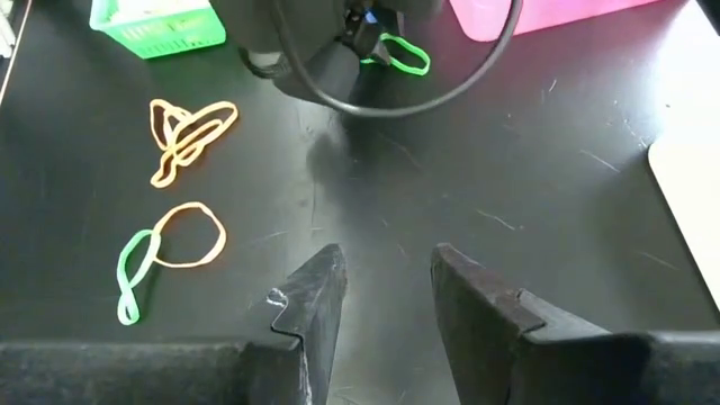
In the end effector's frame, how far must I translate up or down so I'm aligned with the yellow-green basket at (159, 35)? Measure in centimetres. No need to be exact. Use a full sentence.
The gripper's vertical error to the yellow-green basket at (159, 35), expressed in its own frame, is 8 cm up.

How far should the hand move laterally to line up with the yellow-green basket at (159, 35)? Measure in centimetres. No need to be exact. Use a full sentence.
The off-center distance of the yellow-green basket at (159, 35) from the gripper centerline is 20 cm left.

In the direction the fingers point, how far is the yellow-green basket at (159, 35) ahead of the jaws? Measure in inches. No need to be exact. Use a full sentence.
The fingertips would draw even with the yellow-green basket at (159, 35) after a forward move of 11 in.

